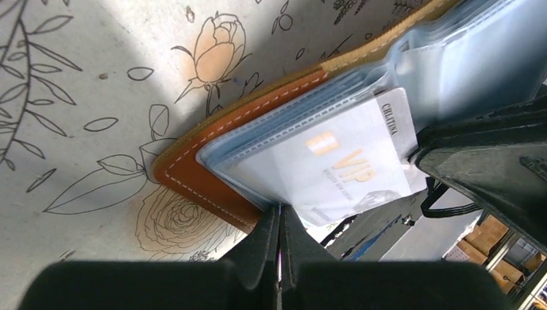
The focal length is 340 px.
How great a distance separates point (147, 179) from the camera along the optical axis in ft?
0.33

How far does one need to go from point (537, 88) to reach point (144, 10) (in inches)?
5.36

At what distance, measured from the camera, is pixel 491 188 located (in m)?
0.13

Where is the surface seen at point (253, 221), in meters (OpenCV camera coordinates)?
(-0.008, 0.028, 0.141)

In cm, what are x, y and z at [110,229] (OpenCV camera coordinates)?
(-4.9, 2.2, 10.3)

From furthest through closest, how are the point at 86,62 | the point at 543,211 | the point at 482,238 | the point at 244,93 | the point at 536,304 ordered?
1. the point at 482,238
2. the point at 536,304
3. the point at 543,211
4. the point at 244,93
5. the point at 86,62

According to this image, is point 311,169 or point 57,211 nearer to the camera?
point 57,211

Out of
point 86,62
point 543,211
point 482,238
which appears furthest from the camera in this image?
point 482,238

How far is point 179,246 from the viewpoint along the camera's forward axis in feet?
0.42

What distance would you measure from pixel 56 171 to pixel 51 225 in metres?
0.02

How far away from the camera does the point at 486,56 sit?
0.10 meters

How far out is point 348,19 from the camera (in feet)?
0.40

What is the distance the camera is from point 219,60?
0.10m

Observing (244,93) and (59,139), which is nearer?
(59,139)

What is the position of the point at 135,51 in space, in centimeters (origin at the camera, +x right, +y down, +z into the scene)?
(-3.2, -2.4, 8.0)

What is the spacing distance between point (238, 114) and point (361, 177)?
0.196 feet

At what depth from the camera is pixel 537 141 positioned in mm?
107

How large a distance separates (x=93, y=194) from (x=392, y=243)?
0.951 ft

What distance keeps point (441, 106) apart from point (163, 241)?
10.6 centimetres

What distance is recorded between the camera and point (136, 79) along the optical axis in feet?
0.28

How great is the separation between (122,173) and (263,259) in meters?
0.05

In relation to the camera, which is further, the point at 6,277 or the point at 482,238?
the point at 482,238

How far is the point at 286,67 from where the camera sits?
11.4 cm
